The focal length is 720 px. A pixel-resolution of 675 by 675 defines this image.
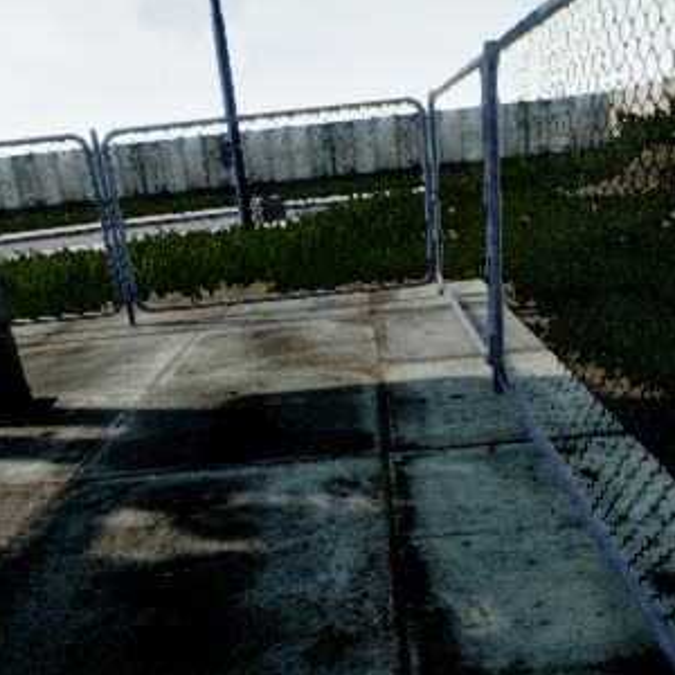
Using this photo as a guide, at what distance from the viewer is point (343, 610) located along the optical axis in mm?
2722

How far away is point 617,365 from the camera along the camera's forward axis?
18.8 feet

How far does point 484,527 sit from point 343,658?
1067mm

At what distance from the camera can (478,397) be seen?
16.5 ft

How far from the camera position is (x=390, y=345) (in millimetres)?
6657

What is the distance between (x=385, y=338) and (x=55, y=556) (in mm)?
4097

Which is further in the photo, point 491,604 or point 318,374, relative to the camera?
point 318,374

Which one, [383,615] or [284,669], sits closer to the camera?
[284,669]

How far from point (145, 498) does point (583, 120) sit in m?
42.6

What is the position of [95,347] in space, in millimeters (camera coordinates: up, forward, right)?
(-160, 7866, -2595)

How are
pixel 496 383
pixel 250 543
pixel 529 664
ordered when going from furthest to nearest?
pixel 496 383
pixel 250 543
pixel 529 664

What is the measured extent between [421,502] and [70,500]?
1998 mm

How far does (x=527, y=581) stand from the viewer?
278cm

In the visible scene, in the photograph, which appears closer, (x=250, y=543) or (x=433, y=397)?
(x=250, y=543)

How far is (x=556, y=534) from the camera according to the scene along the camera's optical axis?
3.11m

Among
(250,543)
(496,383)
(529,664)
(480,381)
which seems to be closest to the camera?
(529,664)

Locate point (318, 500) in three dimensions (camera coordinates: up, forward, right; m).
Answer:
(-0.87, 3.70, -0.10)

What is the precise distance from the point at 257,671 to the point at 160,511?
151cm

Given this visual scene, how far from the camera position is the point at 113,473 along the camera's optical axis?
435 cm

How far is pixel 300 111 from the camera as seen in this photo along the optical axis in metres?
8.24

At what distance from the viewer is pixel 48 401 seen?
5849mm

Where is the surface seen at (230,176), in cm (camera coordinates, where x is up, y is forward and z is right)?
(889, 4302, -606)

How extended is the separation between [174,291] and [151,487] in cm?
756
